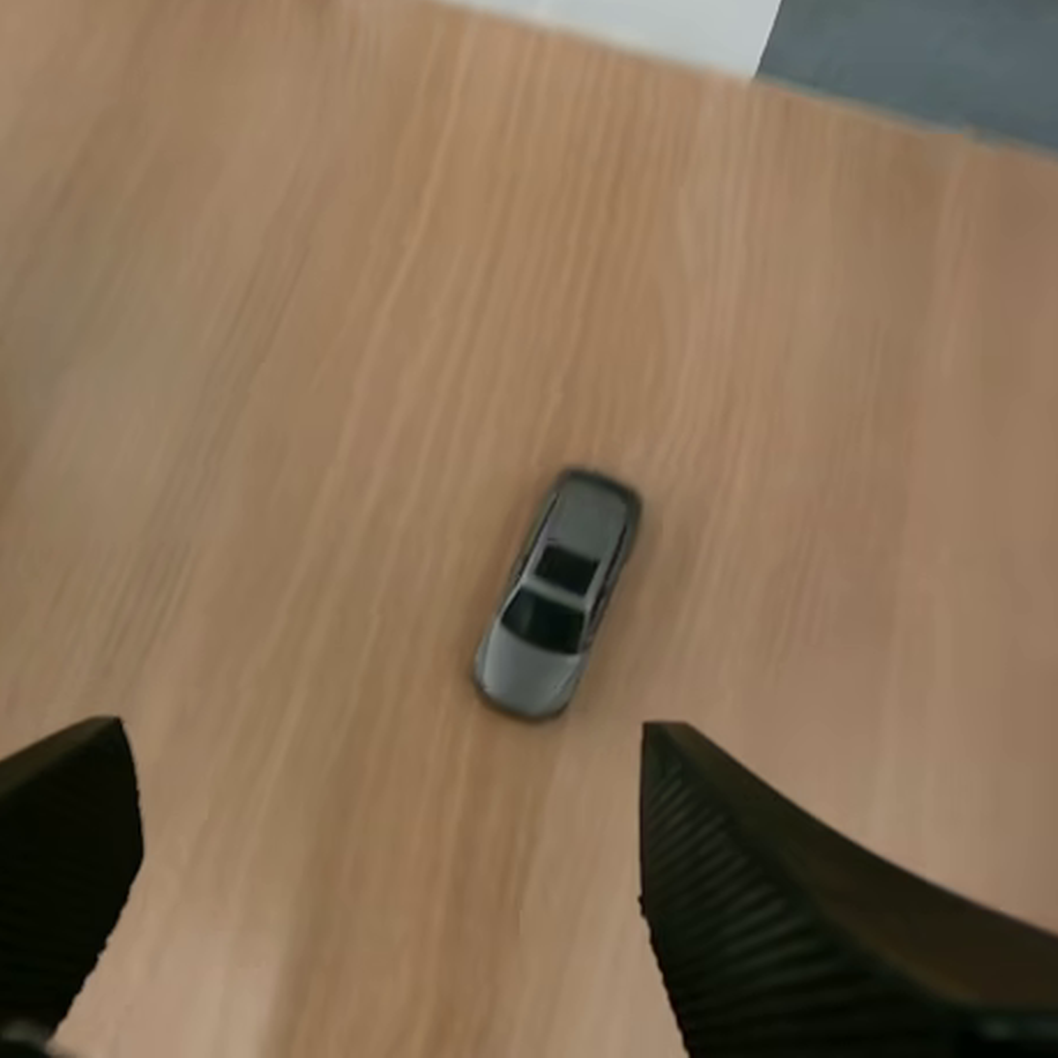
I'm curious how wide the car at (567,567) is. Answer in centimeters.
2.5
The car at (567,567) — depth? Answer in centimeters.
22.0
